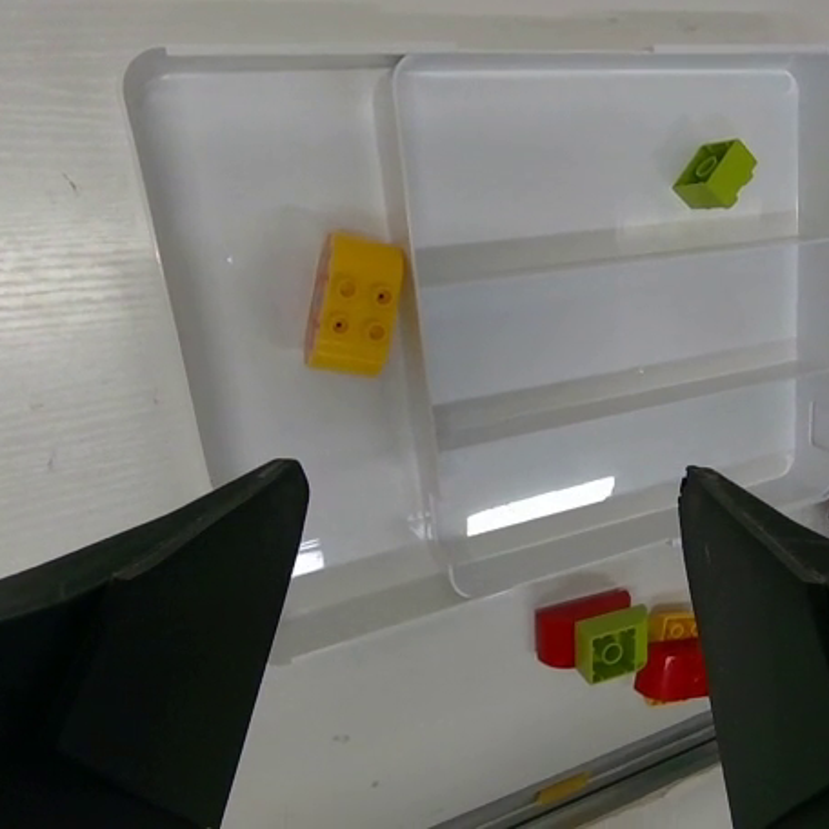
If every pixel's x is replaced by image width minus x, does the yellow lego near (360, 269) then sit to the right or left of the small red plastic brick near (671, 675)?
Right
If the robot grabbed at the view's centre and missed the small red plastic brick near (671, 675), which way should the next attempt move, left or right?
Right
